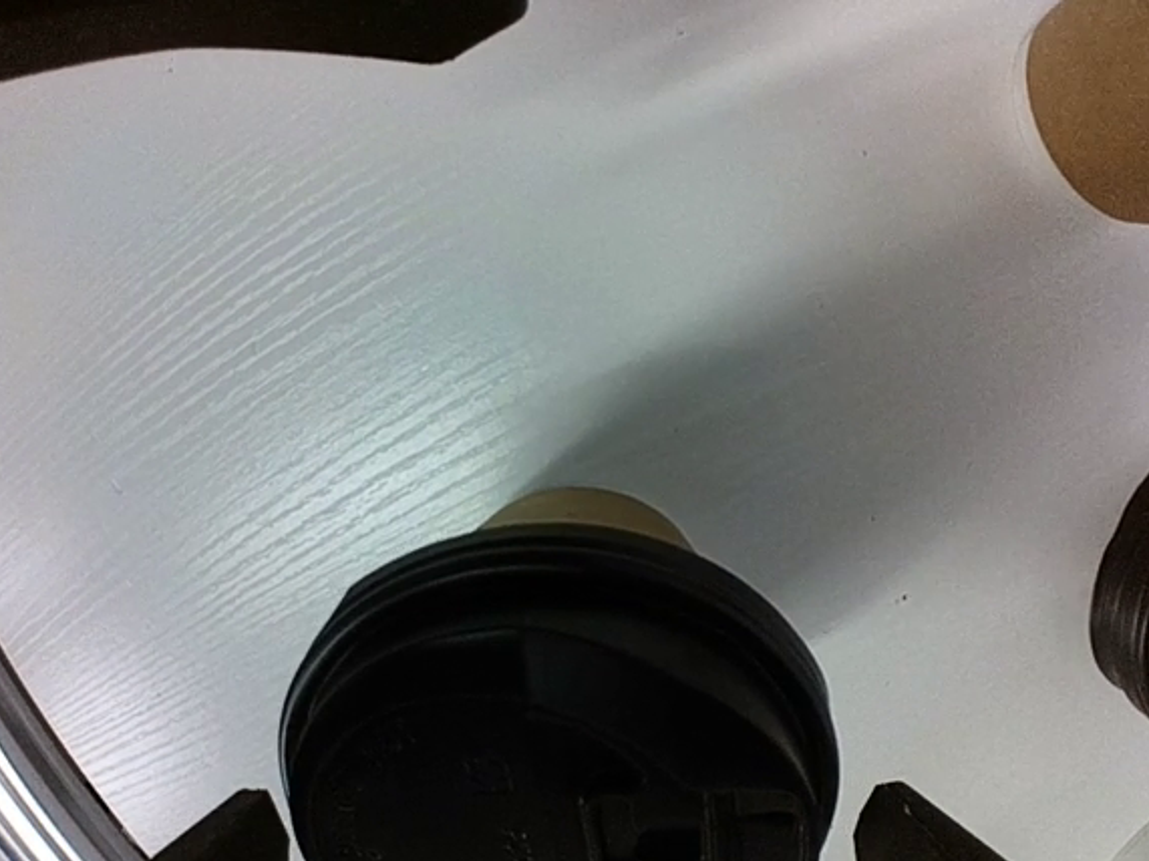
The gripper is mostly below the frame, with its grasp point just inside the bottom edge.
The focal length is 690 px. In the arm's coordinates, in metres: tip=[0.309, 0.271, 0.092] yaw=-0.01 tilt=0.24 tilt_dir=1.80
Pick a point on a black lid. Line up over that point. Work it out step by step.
Black lid: at (560, 739)
Where the gripper would land: (570, 836)
Error right in the picture ~ 0.000 m
Error up in the picture ~ 0.023 m
Picture right, in the arm's axes = (cos(yaw), sin(yaw)) = (cos(-0.01), sin(-0.01)) = (1.000, -0.010)
Picture up, in the arm's axes = (-sin(yaw), cos(yaw)) = (0.010, 1.000)
Move = error right * picture right + error up * picture up = 0.000 * (1.000, -0.010) + 0.023 * (0.010, 1.000) = (0.000, 0.023) m
New position = tip + move = (0.309, 0.271) + (0.000, 0.023) = (0.309, 0.294) m
Distance to move = sqrt(0.000**2 + 0.023**2) = 0.023 m
Lined up before moving (within 0.02 m)? 0.023 >= 0.02, so no
